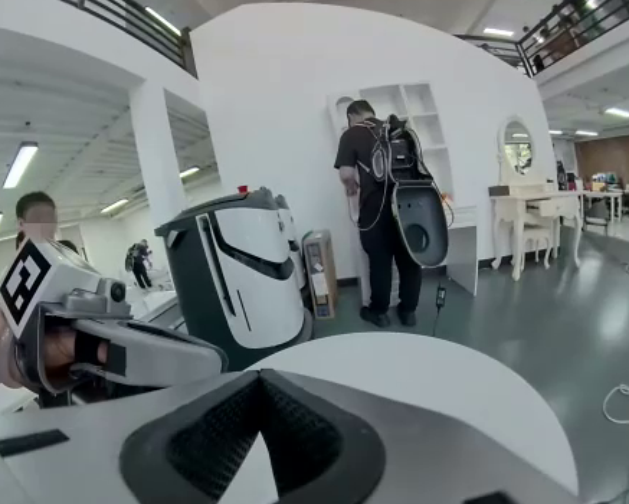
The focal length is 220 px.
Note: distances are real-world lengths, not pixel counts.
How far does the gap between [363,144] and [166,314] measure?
1.816 metres

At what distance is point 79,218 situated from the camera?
3556mm

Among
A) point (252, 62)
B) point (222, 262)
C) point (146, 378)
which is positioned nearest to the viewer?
point (146, 378)

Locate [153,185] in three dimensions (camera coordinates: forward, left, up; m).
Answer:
(1.435, 1.288, 0.581)

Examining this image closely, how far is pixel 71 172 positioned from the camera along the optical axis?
1962mm

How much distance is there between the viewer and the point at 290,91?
6.951ft

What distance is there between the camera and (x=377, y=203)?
4.622 feet

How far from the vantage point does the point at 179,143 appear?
2951mm

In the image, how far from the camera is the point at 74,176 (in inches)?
80.32

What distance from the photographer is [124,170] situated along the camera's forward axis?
2985 mm

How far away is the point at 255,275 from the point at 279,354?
27.67 inches

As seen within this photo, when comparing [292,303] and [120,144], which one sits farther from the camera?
[120,144]

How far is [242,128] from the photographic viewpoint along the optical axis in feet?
7.384

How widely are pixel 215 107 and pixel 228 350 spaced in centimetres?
268.1

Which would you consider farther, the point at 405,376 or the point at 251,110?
the point at 251,110

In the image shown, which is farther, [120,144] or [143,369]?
[120,144]

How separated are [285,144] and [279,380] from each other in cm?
251.4

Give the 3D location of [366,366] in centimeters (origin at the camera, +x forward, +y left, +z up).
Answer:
(37.8, -10.2, -20.7)

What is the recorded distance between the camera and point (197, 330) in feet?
3.737

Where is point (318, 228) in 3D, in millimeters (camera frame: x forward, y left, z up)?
(2429, -52, 262)

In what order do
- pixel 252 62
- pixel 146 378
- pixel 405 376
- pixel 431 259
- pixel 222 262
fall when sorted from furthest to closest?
pixel 252 62, pixel 431 259, pixel 222 262, pixel 405 376, pixel 146 378

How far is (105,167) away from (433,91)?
186.43 inches

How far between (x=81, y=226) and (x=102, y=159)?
10.070 ft
